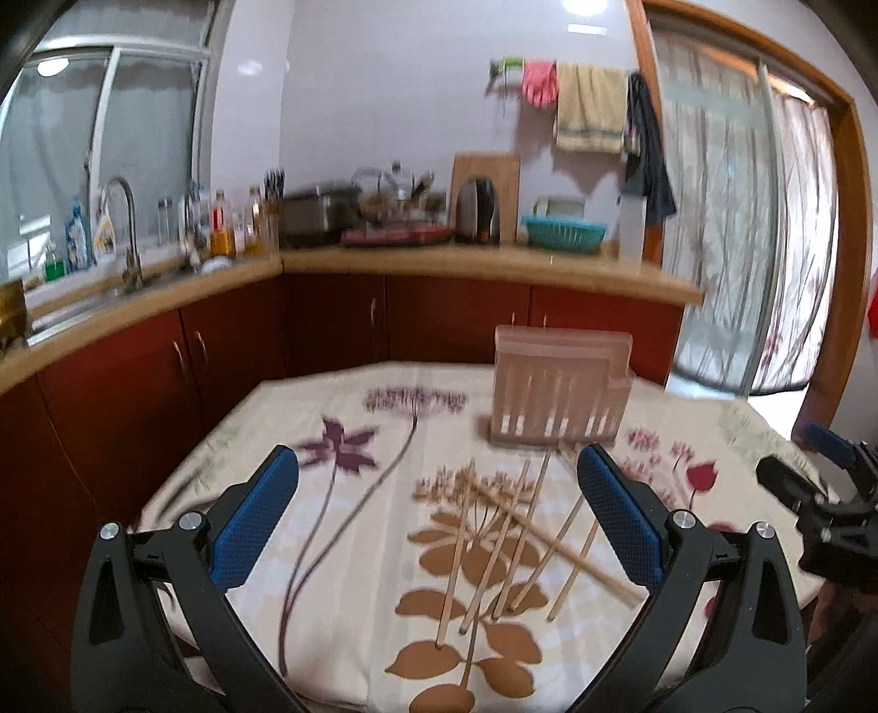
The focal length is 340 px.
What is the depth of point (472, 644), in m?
0.188
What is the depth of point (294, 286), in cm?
92.7
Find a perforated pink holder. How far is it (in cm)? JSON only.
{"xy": [562, 384], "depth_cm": 37.2}
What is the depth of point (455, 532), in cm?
30.0
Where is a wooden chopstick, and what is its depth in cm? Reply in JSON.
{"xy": [519, 545], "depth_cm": 27.6}
